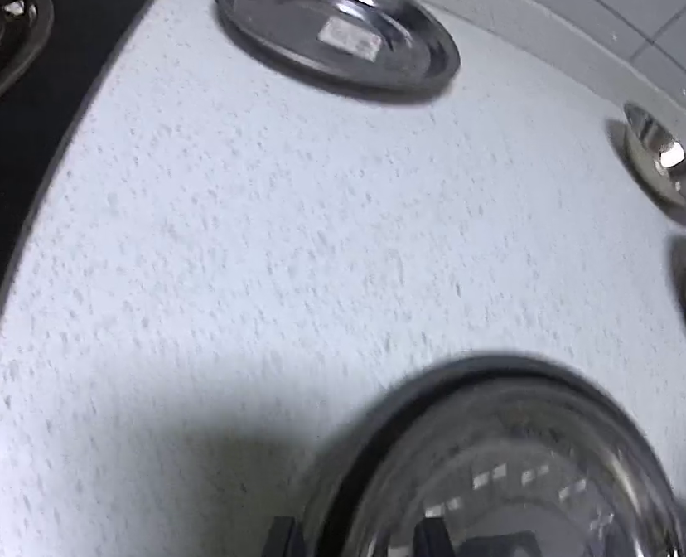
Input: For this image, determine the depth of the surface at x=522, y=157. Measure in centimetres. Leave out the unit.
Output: 31.9
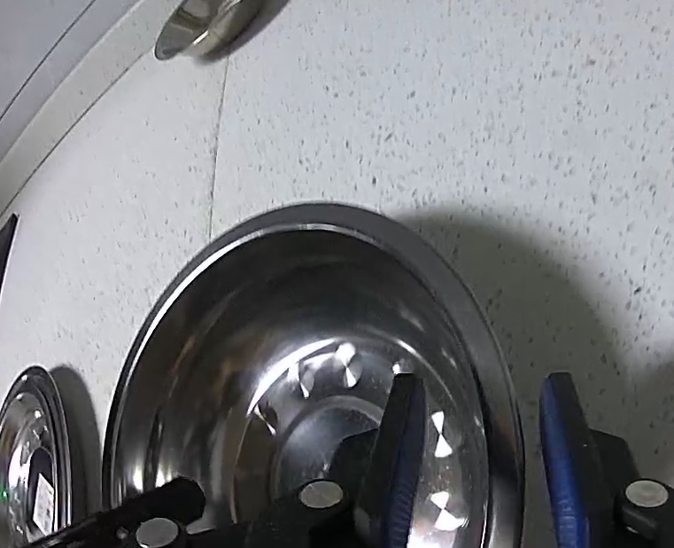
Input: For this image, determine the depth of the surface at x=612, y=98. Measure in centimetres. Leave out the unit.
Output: 18.3
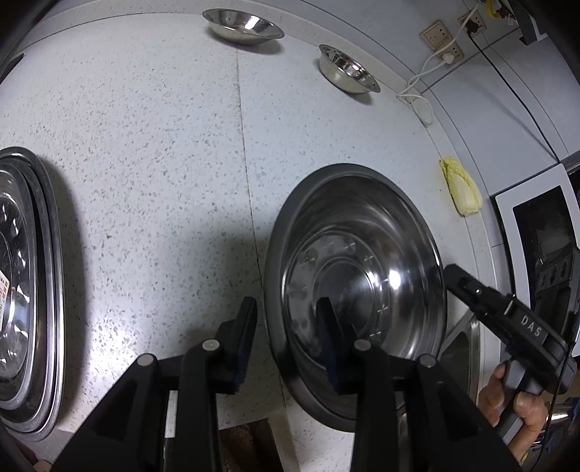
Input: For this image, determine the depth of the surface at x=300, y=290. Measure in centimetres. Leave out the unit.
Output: 14.8
